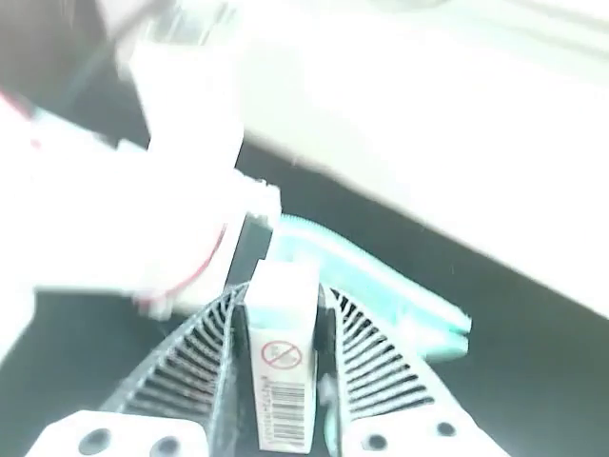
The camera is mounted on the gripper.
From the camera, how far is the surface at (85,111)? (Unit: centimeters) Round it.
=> 64 centimeters
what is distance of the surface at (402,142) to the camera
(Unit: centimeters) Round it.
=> 44 centimeters
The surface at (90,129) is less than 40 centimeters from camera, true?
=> No
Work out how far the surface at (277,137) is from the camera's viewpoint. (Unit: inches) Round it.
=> 22 inches
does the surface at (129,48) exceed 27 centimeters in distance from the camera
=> Yes
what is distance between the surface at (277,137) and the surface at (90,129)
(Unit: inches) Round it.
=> 11 inches
